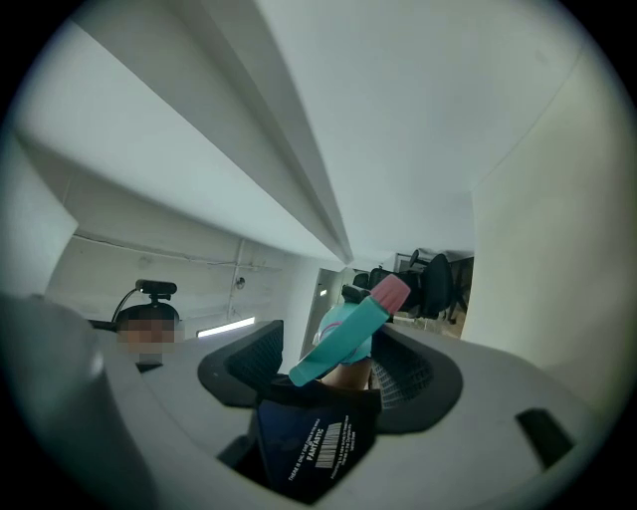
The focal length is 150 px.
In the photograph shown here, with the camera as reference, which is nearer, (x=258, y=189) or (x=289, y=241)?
(x=258, y=189)

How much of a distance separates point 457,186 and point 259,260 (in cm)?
317.3

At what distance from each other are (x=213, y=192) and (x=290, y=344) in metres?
4.037

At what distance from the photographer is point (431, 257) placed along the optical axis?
5.020 feet

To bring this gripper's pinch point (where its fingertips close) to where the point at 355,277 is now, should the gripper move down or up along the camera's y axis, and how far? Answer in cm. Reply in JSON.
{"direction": "down", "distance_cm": 26.3}

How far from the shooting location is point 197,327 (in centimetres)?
195.0

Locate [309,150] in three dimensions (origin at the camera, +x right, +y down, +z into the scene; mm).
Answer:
(-49, -350, 468)

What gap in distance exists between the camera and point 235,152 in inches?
12.50

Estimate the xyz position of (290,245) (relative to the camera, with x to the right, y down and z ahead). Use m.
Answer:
(-0.436, -0.070, 1.962)

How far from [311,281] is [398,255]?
238.4 centimetres

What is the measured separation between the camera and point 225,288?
2.447 meters

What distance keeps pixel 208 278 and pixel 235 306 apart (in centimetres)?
81.0

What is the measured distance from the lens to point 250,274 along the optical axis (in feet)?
9.651

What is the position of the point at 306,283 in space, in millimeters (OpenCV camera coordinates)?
(-421, 816, 3672)

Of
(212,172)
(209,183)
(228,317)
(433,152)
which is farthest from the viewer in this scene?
(228,317)

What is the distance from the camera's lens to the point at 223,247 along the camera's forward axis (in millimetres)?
2091

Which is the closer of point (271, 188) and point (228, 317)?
point (271, 188)

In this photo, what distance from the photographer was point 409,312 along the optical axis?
1210 mm

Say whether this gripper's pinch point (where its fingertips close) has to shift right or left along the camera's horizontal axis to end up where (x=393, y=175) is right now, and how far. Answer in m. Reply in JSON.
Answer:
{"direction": "right", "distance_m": 0.269}

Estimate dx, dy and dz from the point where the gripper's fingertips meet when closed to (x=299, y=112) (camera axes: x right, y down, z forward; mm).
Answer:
(-57, -425, 208)

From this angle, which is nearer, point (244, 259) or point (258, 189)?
point (258, 189)

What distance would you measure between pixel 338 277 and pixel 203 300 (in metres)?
5.389

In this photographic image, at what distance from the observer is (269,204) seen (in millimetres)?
589

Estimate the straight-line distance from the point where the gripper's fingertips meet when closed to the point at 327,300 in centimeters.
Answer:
672.8

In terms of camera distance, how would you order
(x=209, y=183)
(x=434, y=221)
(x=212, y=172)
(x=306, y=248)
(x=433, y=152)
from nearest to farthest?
(x=433, y=152)
(x=212, y=172)
(x=209, y=183)
(x=434, y=221)
(x=306, y=248)

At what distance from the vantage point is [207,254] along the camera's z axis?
1827 millimetres

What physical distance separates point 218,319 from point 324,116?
3.151 meters
